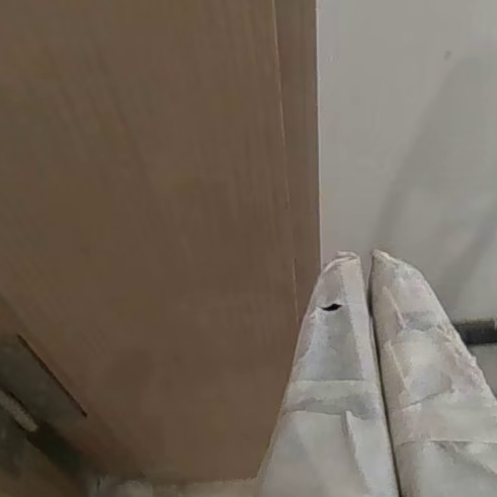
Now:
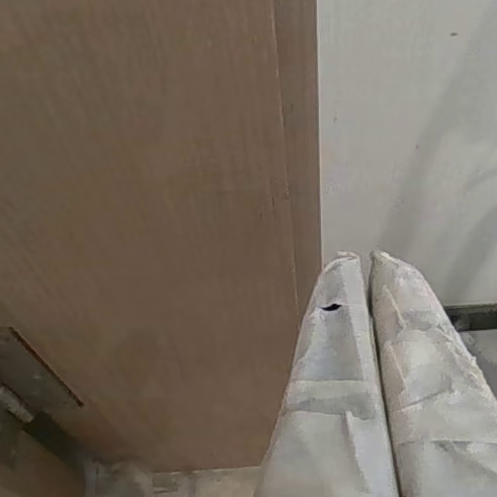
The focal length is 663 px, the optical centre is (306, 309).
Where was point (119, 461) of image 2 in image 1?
[121, 473]
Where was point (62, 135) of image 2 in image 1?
[76, 145]
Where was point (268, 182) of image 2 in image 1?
[270, 192]
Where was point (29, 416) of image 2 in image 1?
[33, 425]
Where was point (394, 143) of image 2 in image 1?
[390, 161]
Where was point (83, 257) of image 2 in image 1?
[92, 264]
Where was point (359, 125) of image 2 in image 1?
[357, 143]
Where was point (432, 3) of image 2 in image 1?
[426, 27]
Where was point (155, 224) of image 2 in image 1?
[161, 232]
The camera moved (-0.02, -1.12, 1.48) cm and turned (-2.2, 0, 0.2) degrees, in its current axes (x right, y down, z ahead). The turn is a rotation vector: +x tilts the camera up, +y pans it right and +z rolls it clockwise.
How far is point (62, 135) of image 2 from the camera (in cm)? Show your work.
Match in image 1: (76, 145)
Lens distortion: small
With the camera's turn undone = (76, 145) rotated by (2.2, 0, -0.2) degrees = (73, 119)
Disparity in y = 119 - 135 = -16 px
Pixels from centre = 119 - 309 = -190 px
Depth = (focal length × move down - pixels from centre × move ahead) / disparity = (663 × (-1.12) - (-190) × 1.48) / (-16) = (-742.56 - (-281.2)) / (-16) = -461.36 / (-16) = 28.8 cm
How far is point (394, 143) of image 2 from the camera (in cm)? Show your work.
Match in image 1: (390, 161)
Lens distortion: small
With the camera's turn undone = (390, 161) rotated by (2.2, 0, -0.2) degrees = (390, 134)
Disparity in y = 134 - 143 = -9 px, too small to triangulate
Estimated depth ≈ 53.5 cm
